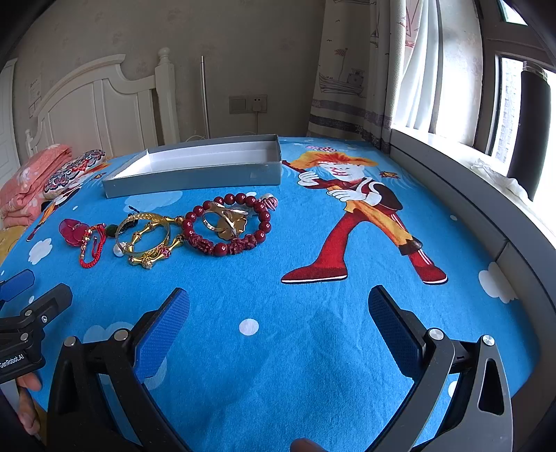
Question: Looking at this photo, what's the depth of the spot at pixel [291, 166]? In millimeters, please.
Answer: 334 millimeters.

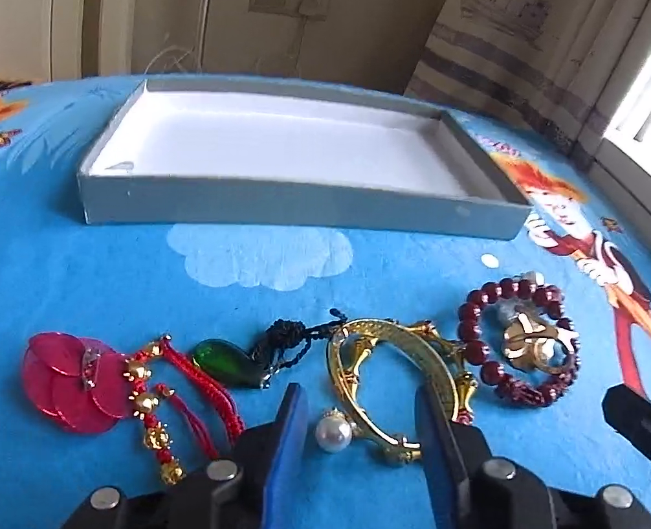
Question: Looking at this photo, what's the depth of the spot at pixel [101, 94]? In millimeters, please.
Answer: 317 millimeters.

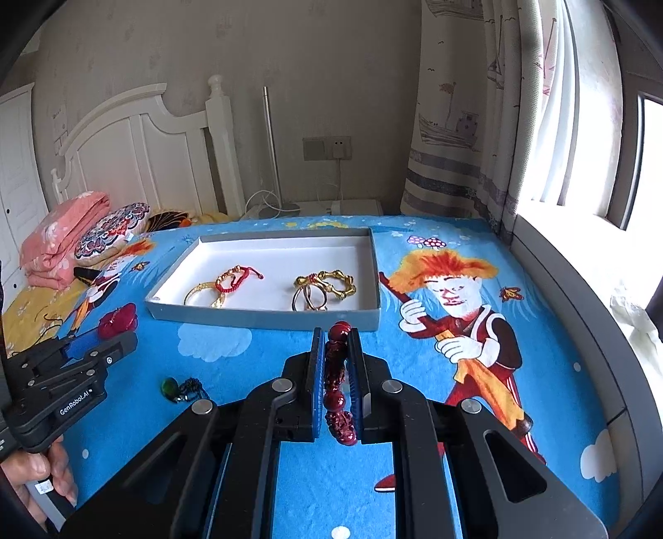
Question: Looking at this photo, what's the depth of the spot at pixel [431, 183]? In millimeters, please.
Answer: 577 millimeters.

